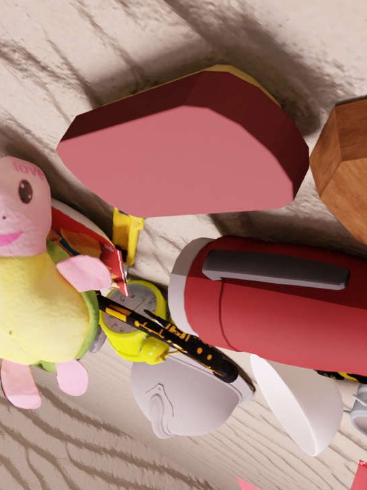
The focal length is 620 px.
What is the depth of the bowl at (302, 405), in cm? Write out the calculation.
Edge pixels: (252, 354), (319, 454)
Real span ≈ 12.1 cm
Apparent span = √((319 − 252)² + (454 − 354)²) = 120 px
Distance from the camera = focal length × real span / apparent span = 620 × 12.1 / 120 = 62.5 cm
